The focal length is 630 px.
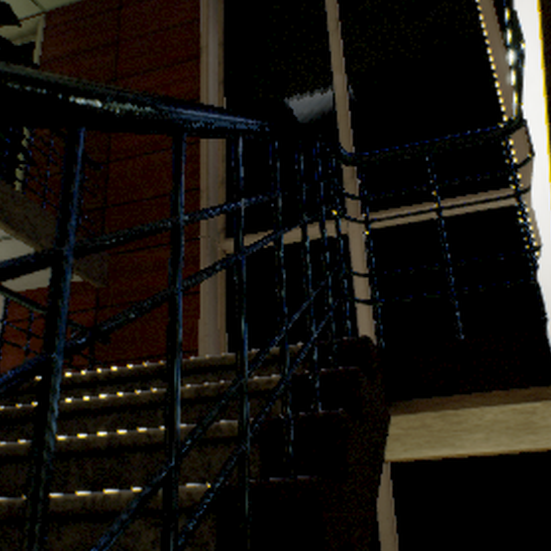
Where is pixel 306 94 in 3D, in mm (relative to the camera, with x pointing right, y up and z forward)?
(287, 1725, 5907)

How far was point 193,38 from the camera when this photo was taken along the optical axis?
636cm

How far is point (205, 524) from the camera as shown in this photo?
132 cm

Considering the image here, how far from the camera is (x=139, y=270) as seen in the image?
5.57 m

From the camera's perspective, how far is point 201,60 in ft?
20.3

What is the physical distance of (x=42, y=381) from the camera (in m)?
0.66

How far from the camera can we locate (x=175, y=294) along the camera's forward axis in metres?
0.97

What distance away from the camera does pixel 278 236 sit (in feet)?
5.31

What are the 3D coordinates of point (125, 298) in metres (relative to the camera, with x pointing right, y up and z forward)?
(-1.30, -0.18, 5.51)

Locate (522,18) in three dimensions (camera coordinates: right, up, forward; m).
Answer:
(0.65, 0.68, 1.64)

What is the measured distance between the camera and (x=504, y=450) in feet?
13.2

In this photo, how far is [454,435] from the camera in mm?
3250
